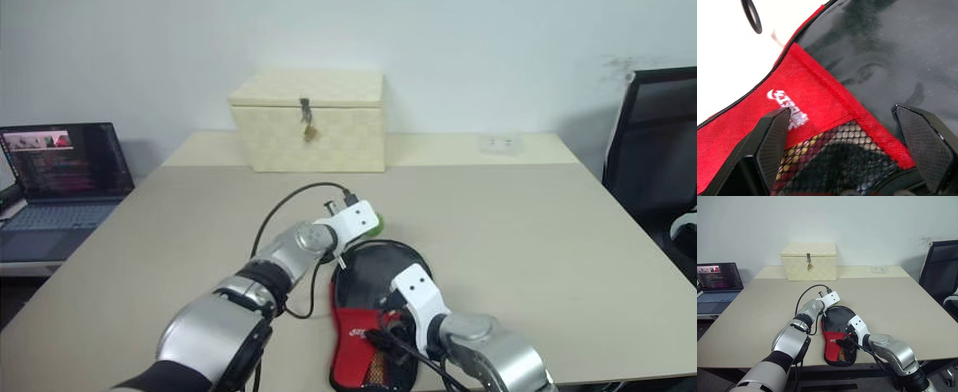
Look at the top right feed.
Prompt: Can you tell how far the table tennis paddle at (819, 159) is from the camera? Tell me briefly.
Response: The table tennis paddle at (819, 159) has a depth from the camera of 3.9 in.

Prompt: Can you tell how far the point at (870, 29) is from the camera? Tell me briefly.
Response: The point at (870, 29) has a depth from the camera of 4.8 in.

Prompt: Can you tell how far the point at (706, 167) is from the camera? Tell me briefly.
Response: The point at (706, 167) has a depth from the camera of 4.3 in.

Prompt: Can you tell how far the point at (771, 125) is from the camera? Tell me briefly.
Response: The point at (771, 125) has a depth from the camera of 2.9 in.

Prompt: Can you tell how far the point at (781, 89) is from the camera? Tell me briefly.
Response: The point at (781, 89) has a depth from the camera of 4.6 in.

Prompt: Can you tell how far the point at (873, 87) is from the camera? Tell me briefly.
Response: The point at (873, 87) has a depth from the camera of 4.3 in.

